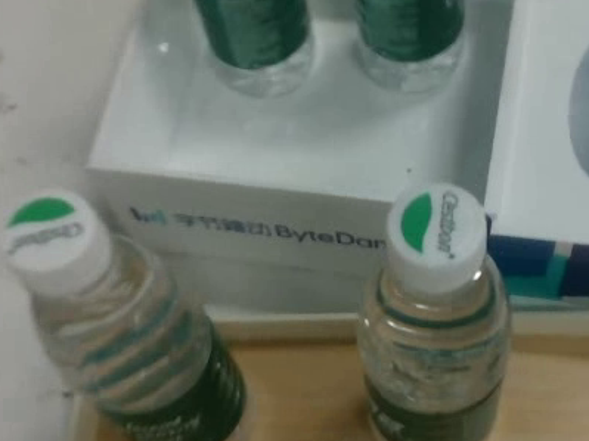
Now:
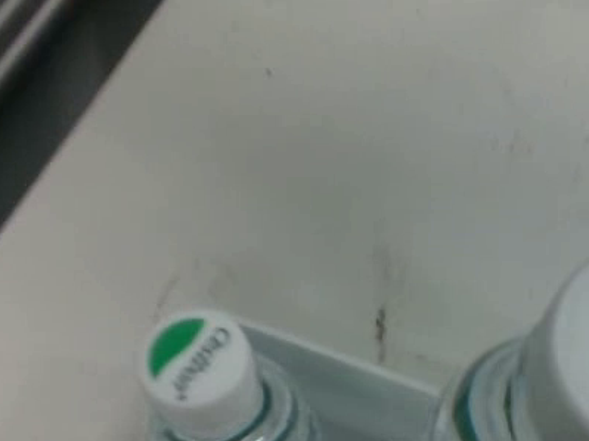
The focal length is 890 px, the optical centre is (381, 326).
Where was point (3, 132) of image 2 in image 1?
out of view
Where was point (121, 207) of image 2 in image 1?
out of view
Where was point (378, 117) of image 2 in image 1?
out of view
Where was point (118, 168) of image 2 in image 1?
out of view
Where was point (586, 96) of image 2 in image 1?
out of view
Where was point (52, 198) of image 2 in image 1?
out of view
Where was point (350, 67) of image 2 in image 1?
out of view
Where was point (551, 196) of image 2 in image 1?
out of view
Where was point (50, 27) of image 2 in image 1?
out of view
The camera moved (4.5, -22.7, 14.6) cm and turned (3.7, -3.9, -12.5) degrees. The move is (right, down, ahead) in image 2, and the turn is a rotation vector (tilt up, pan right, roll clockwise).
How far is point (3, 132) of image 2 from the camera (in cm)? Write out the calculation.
Same point in image 1: out of view, so can't triangulate
Estimated depth ≈ 60.8 cm
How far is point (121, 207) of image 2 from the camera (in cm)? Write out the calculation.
Same point in image 1: out of view, so can't triangulate
Estimated depth ≈ 50.0 cm
